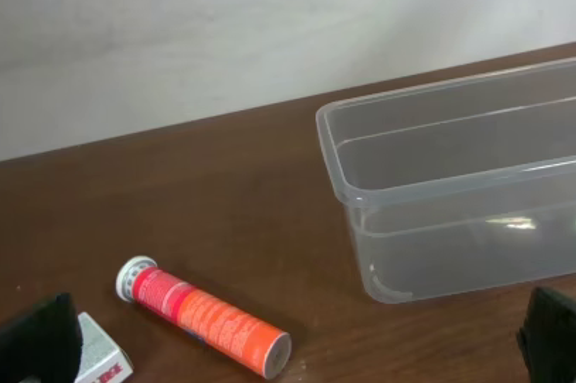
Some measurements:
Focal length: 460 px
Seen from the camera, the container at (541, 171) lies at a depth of 247 mm.
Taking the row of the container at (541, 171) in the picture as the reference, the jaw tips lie below it.
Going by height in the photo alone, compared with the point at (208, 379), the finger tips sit higher.
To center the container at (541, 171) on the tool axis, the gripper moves 127 mm to the right and 46 mm down.
